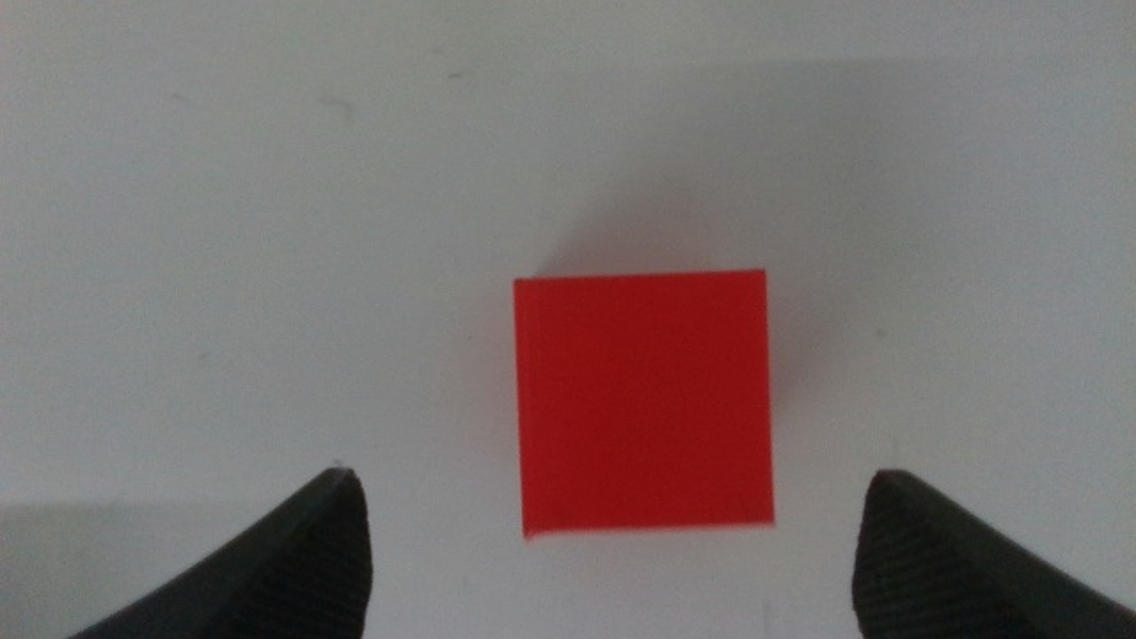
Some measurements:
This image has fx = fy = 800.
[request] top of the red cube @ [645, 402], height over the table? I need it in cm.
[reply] 5.4 centimeters
